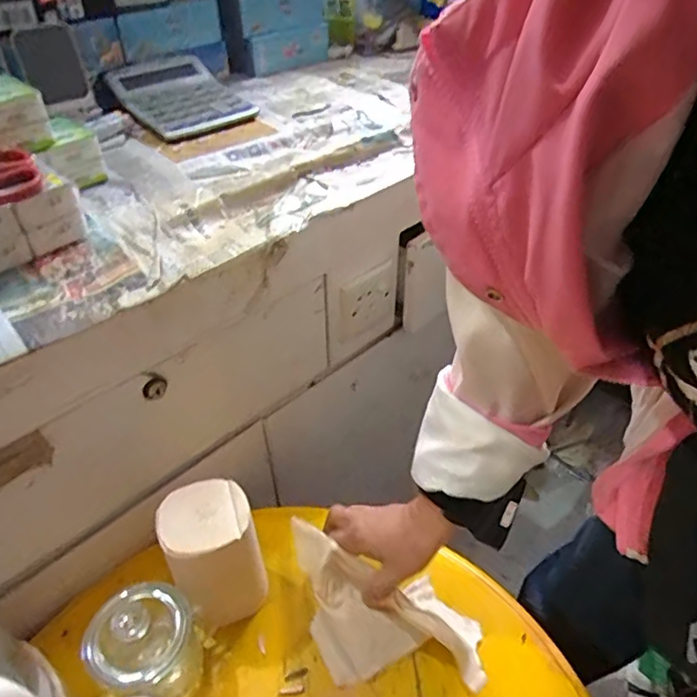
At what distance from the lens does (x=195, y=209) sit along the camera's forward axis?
58.4 cm

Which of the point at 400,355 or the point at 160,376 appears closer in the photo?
the point at 160,376

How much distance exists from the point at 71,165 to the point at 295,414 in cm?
40.2

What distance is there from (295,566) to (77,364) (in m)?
0.311

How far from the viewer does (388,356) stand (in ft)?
2.777

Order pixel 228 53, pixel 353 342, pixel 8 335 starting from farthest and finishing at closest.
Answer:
1. pixel 228 53
2. pixel 353 342
3. pixel 8 335

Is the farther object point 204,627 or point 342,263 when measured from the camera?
point 342,263

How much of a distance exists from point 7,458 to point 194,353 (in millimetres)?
182

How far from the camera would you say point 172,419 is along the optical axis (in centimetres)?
58.1

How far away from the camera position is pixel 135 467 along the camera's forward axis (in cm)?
57.3

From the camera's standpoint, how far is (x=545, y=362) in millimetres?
435

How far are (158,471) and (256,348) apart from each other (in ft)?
0.552

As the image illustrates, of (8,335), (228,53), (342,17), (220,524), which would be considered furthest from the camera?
(342,17)

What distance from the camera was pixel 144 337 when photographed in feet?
1.656

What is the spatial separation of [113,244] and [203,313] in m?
0.103

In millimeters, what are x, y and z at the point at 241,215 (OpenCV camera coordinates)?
(-115, -142, 603)

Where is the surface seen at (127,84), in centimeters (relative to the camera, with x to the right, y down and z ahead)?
(-28.8, -34.4, 73.3)

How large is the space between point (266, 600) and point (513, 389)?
0.341 m

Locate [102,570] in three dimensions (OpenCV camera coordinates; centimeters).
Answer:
(-26.7, 24.1, 60.9)

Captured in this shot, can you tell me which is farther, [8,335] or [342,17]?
[342,17]

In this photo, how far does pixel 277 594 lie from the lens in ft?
1.927

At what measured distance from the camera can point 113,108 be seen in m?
0.700

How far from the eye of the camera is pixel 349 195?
0.689 meters
